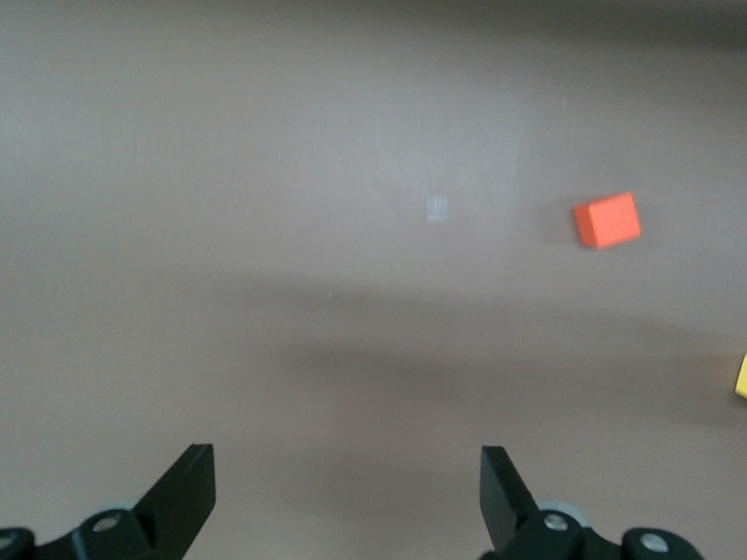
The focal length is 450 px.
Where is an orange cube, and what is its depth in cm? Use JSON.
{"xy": [608, 222], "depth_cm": 51.0}
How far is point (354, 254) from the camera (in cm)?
57.2
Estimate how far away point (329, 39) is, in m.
0.531
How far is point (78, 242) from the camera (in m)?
0.588
